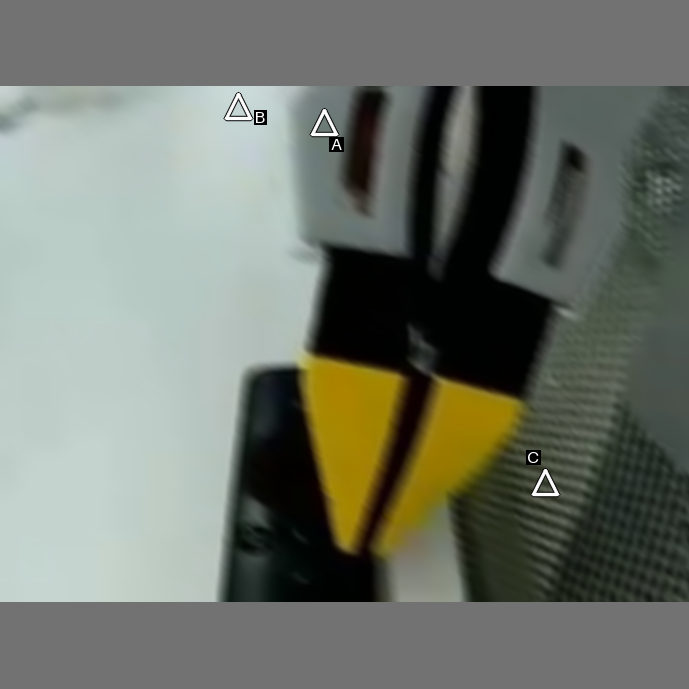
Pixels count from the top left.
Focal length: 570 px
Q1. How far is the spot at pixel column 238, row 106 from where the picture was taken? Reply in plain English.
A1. In this image, the depth of the spot at pixel column 238, row 106 is roughly 517 millimetres.

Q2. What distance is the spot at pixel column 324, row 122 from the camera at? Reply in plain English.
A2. From where the picture was taken, the spot at pixel column 324, row 122 is about 106 millimetres away.

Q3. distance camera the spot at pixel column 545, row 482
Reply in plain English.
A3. Along the camera's viewing axis, the spot at pixel column 545, row 482 is 193 millimetres out.

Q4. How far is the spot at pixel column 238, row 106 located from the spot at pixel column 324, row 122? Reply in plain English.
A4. Between the spot at pixel column 238, row 106 and the spot at pixel column 324, row 122, the distance is 463 millimetres.

